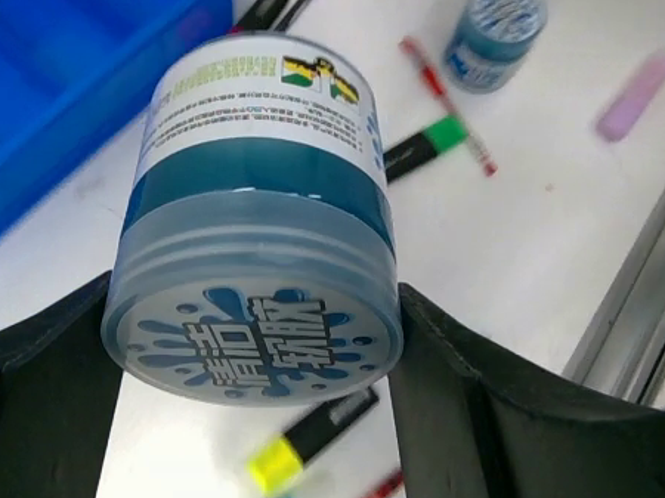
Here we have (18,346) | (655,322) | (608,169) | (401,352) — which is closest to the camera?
(18,346)

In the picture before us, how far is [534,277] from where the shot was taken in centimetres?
48.2

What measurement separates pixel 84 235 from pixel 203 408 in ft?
0.542

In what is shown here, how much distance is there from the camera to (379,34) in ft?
1.775

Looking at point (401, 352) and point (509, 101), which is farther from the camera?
point (509, 101)

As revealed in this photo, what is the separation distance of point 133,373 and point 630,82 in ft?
1.859

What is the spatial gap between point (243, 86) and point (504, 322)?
15.23 inches

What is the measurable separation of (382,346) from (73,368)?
61 millimetres

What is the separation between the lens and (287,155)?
11.5 centimetres

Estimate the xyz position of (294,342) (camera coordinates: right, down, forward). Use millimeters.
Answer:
(-8, 19, 120)

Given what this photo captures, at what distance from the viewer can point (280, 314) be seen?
11.0 cm

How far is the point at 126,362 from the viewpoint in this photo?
125 mm

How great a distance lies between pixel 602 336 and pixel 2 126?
0.517 meters

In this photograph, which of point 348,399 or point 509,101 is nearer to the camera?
point 348,399

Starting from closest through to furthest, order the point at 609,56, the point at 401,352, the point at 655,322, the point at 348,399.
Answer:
the point at 401,352
the point at 348,399
the point at 655,322
the point at 609,56

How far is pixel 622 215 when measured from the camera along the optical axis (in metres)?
0.511

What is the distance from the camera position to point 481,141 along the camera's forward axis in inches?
20.32

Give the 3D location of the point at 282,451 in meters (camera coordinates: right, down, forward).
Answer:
(-0.035, 0.139, 0.402)

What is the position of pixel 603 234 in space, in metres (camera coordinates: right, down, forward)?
(0.224, -0.013, 0.503)

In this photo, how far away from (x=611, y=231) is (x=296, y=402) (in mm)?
434

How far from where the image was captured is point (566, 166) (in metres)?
0.520

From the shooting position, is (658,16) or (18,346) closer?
(18,346)

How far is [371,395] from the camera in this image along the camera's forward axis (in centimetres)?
42.5
